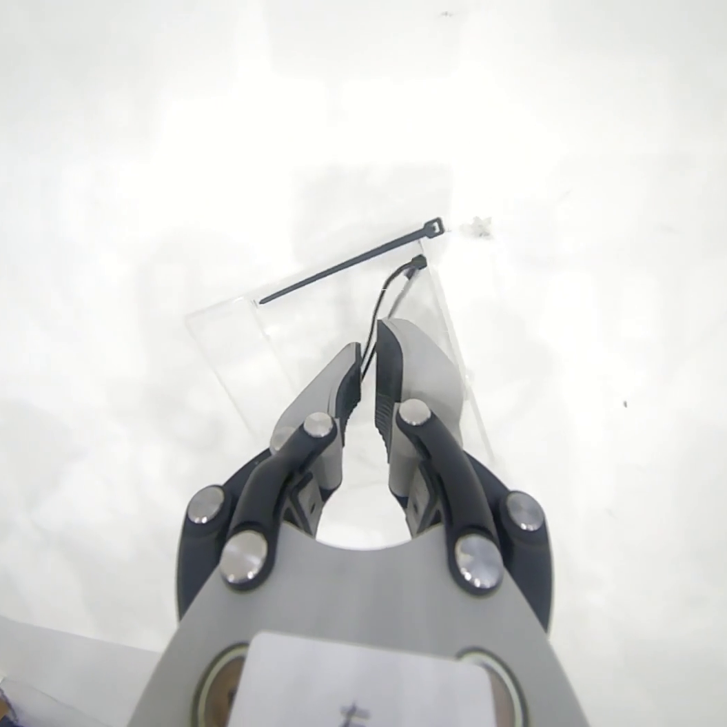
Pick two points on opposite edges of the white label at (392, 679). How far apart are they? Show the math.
Physical size ≈ 3.6 cm
Opposite edges: (240, 679), (488, 679)
Size in the image = 488 - 240 = 248 px
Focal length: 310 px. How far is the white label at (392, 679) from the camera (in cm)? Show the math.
Depth = focal length × physical size / size in the image = 310 × 3.6 / 248 = 4.5 cm
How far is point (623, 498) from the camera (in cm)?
16.1
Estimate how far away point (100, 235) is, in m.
0.156
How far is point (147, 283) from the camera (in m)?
0.162
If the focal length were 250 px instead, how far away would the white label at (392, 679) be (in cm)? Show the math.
Depth = focal length × physical size / size in the image = 250 × 3.6 / 248 = 3.6 cm
